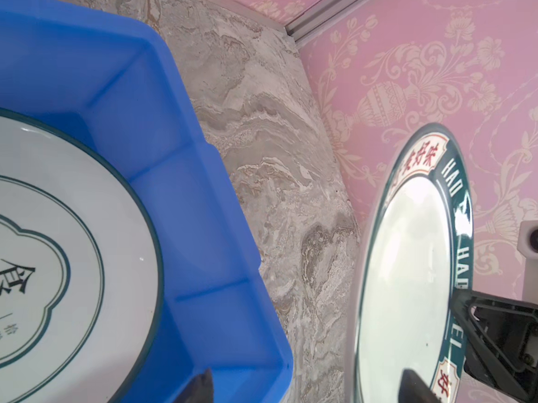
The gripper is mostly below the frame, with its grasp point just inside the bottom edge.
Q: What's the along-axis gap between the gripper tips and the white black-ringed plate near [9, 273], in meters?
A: 0.079 metres
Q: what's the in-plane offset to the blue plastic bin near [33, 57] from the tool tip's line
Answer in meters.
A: 0.143 metres left, then 0.081 metres up
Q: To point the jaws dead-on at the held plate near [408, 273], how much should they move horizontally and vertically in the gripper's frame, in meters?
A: 0.061 metres right, then 0.026 metres down
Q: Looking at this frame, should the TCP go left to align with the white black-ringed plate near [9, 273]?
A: yes
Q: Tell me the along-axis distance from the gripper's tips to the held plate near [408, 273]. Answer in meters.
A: 0.085 metres
